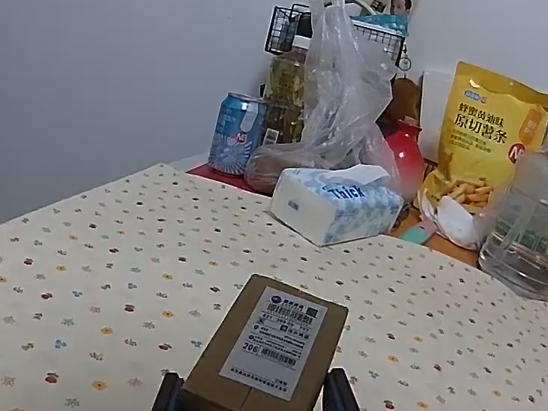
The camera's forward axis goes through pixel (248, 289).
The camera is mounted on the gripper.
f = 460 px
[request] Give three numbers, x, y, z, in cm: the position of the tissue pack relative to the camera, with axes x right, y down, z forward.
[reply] (8.6, -6.5, 46.3)
